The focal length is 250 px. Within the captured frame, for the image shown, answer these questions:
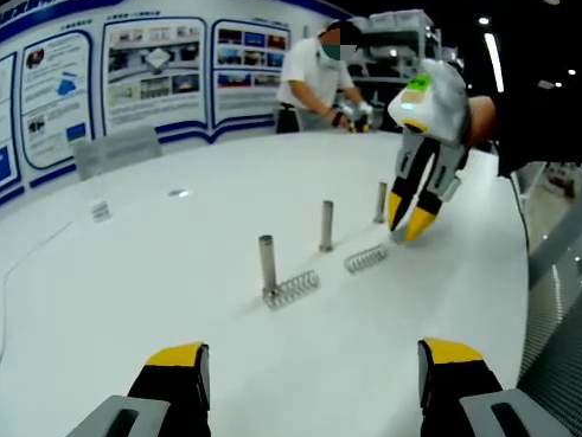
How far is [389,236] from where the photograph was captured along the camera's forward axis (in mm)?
315

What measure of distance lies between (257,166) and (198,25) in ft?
6.73

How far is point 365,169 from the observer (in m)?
0.62

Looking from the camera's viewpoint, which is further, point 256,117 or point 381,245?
point 256,117

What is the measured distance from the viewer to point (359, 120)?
143.6cm

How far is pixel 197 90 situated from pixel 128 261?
2.19 meters

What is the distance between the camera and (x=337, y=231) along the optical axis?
12.92 inches

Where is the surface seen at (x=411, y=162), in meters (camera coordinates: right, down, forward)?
(0.140, -0.067, 0.265)

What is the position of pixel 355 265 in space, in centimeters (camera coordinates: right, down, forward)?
(6.8, 5.1, 25.9)

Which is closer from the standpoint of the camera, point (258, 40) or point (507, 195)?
point (507, 195)

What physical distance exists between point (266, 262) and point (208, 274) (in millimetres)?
86

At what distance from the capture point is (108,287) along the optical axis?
224 mm

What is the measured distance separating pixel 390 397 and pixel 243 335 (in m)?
0.12

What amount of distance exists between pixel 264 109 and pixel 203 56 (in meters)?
0.91

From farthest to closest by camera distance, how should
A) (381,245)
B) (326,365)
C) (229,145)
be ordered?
(229,145) → (381,245) → (326,365)

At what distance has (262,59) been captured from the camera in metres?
2.25

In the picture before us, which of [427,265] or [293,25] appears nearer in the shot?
[427,265]

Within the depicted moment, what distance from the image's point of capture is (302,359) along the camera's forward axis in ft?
0.53

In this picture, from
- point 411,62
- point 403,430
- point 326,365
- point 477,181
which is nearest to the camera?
point 403,430

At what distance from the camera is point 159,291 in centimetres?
22.4

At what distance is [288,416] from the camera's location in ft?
0.39

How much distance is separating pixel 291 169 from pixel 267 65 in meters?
2.30

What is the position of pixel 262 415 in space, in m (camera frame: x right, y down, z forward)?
(-0.020, 0.121, 0.120)
